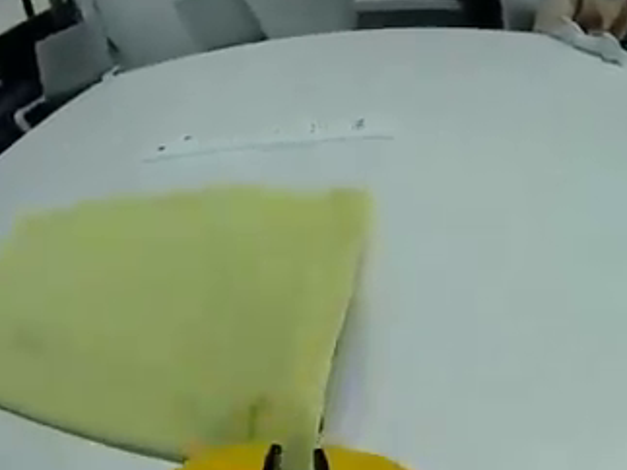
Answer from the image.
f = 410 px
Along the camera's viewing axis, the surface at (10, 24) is 2626 millimeters out.
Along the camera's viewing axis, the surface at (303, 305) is 223 millimeters out.
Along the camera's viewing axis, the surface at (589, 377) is 163 millimeters out.
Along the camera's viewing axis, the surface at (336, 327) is 208 millimeters out.
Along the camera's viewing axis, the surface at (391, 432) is 164 millimeters out.
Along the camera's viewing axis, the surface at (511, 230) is 260 millimeters out.
